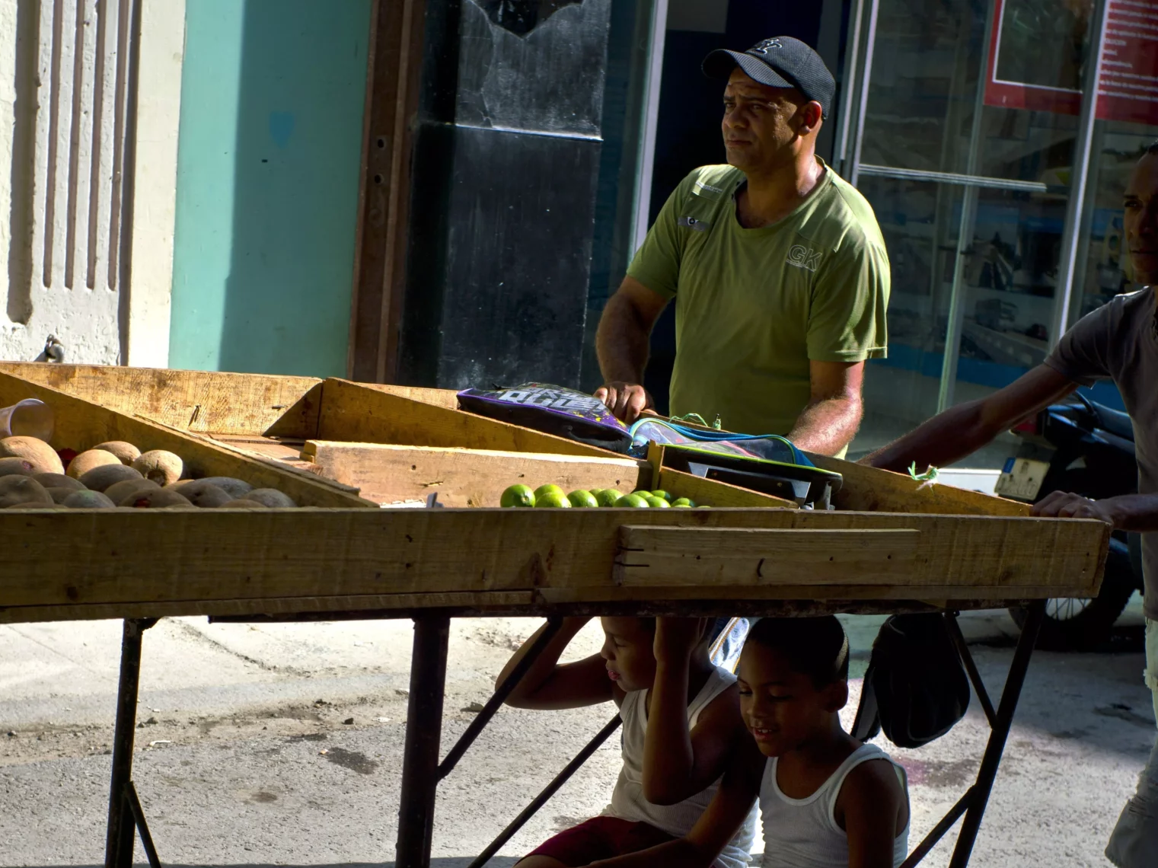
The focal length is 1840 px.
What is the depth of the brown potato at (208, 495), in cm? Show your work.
Edges: (178, 493), (231, 493)
Physical size ≈ 7.2 cm
Apparent size = 231 - 178 = 53 px
Depth = focal length × physical size / apparent size = 1840 × 7.2 / 53 = 250.0 cm
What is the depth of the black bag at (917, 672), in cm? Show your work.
Edges: (910, 614), (910, 748)
Physical size ≈ 24.6 cm
Apparent size = 748 - 614 = 134 px
Depth = focal length × physical size / apparent size = 1840 × 24.6 / 134 = 337.8 cm
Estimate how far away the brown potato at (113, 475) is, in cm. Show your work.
Edges: (84, 486), (133, 467)
Physical size ≈ 7.5 cm
Apparent size = √((133 - 84)² + (486 - 467)²) = 53 px
Depth = focal length × physical size / apparent size = 1840 × 7.5 / 53 = 260.4 cm
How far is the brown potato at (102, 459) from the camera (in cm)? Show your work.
Edges: (66, 474), (121, 457)
Physical size ≈ 9.2 cm
Apparent size = √((121 - 66)² + (474 - 457)²) = 58 px
Depth = focal length × physical size / apparent size = 1840 × 9.2 / 58 = 291.9 cm
